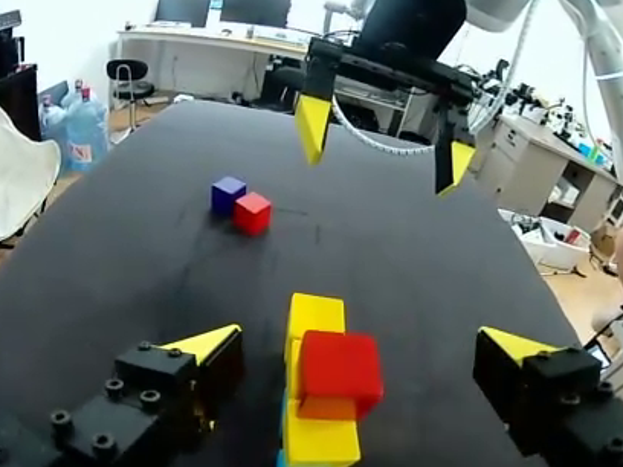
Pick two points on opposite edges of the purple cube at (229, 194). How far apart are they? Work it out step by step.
True size ≈ 4.8 cm
Opposite edges: (229, 177), (229, 219)
Size in pixels = 219 - 177 = 42 px
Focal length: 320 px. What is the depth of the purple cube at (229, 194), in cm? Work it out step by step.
Depth = focal length * true size / size in pixels = 320 * 4.8 / 42 = 36.6 cm
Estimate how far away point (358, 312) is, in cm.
29.6
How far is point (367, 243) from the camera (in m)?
0.39
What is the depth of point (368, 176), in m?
0.54
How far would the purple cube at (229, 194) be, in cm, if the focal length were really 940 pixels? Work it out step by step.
Depth = focal length * true size / size in pixels = 940 * 4.8 / 42 = 107.4 cm
